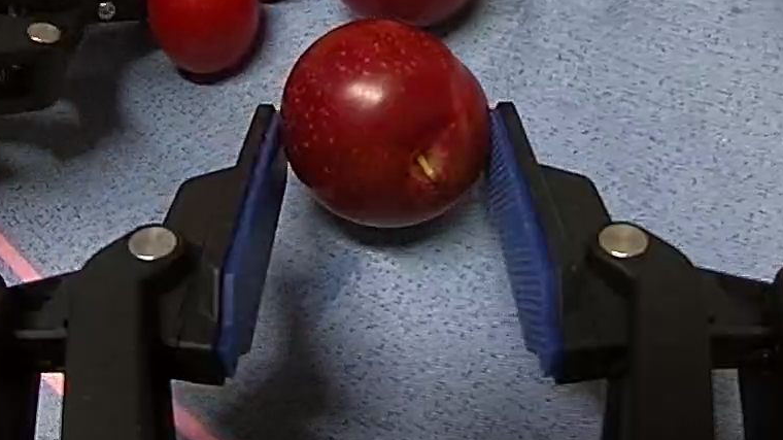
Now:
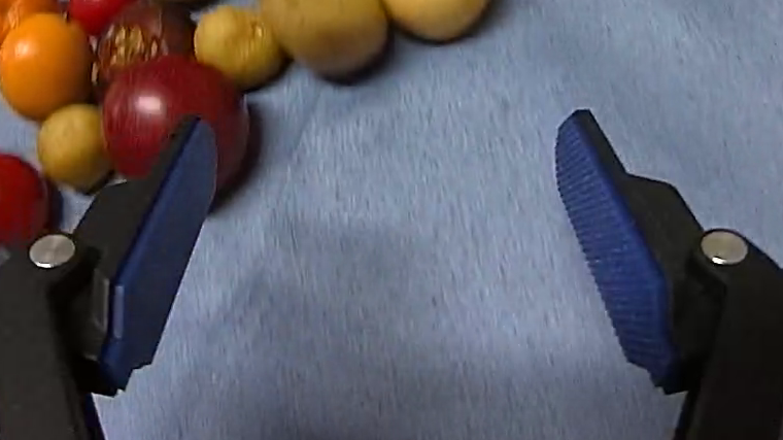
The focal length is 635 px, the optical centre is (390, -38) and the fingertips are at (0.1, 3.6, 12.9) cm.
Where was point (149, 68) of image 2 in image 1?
out of view
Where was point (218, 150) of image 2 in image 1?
out of view
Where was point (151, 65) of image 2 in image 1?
out of view
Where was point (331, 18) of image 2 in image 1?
out of view
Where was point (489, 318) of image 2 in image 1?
[700, 206]
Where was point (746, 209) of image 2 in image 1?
out of view
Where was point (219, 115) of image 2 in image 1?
out of view
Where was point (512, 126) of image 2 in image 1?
[739, 30]
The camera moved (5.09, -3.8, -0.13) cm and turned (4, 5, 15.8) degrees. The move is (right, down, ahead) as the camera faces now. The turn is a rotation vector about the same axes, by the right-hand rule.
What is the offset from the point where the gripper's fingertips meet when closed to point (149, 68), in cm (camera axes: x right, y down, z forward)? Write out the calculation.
In image 1: out of view, so can't triangulate
Depth ~ 16.1 cm
Right of the camera ~ -6.5 cm
Down from the camera ~ 2.9 cm
From the fingertips = (right, down, depth) - fingertips = (-6.5, 2.9, 16.1) - (0.1, 3.6, 12.9) = (-6.6, -0.7, 3.2) cm
Would the fingertips close on that exact spot? no
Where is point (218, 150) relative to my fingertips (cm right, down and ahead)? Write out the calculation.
In image 1: out of view, so can't triangulate
Depth ~ 15.5 cm
Right of the camera ~ -4.5 cm
Down from the camera ~ 4.9 cm
From the fingertips = (right, down, depth) - fingertips = (-4.5, 4.9, 15.5) - (0.1, 3.6, 12.9) = (-4.6, 1.3, 2.6) cm
Would the fingertips close on that exact spot? no
